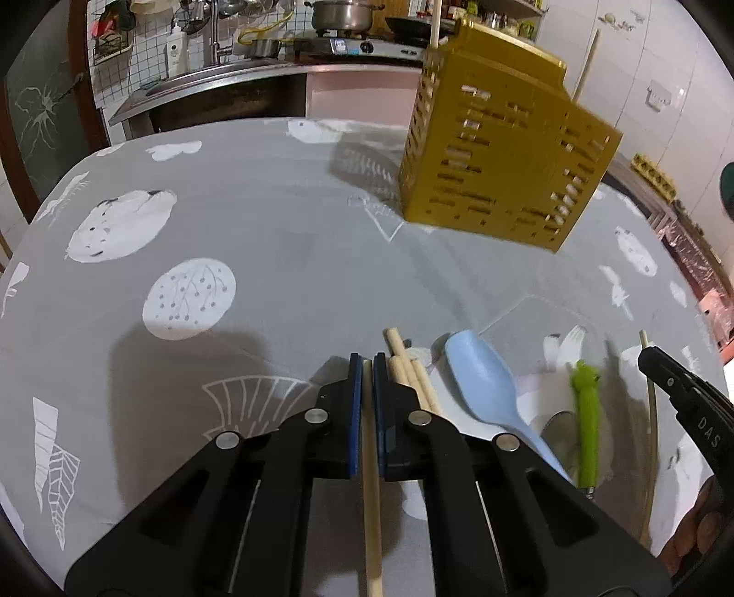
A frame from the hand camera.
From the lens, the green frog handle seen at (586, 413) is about 11.9 cm away.
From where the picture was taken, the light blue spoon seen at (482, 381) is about 13.1 cm away.
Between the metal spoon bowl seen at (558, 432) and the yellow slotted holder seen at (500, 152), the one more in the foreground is the metal spoon bowl.
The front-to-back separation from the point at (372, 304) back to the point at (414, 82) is 80.7 cm.
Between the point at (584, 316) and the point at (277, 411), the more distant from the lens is the point at (584, 316).
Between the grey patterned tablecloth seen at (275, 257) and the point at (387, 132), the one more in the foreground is the grey patterned tablecloth seen at (275, 257).
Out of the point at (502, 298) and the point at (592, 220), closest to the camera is the point at (502, 298).
